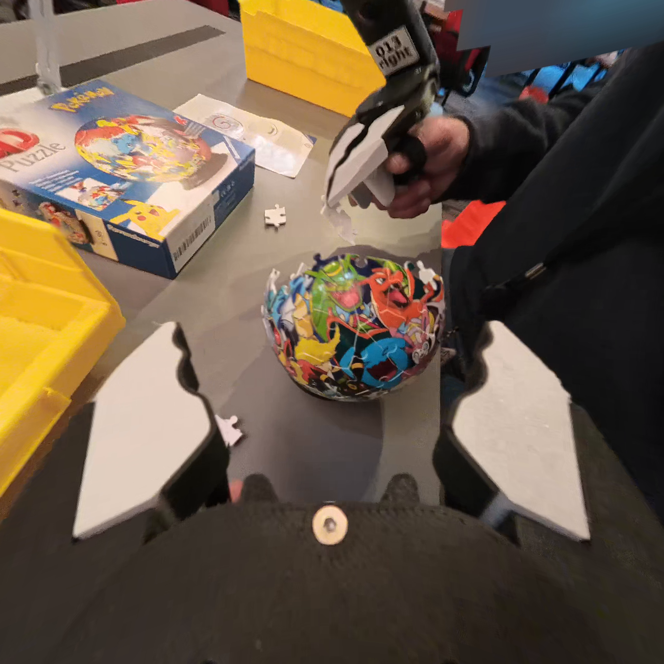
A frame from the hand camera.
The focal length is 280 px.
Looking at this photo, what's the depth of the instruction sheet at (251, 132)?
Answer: approx. 44.5 cm
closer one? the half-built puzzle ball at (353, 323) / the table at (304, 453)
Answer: the half-built puzzle ball
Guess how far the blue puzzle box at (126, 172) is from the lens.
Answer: approx. 25.8 cm
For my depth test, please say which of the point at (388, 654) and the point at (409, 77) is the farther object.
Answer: the point at (409, 77)
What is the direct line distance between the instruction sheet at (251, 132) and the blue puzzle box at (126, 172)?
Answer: approx. 26.0 cm
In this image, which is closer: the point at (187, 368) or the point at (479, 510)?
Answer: the point at (479, 510)
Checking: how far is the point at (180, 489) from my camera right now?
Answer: approx. 6.0 cm
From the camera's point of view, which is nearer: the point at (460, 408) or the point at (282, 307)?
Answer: the point at (460, 408)
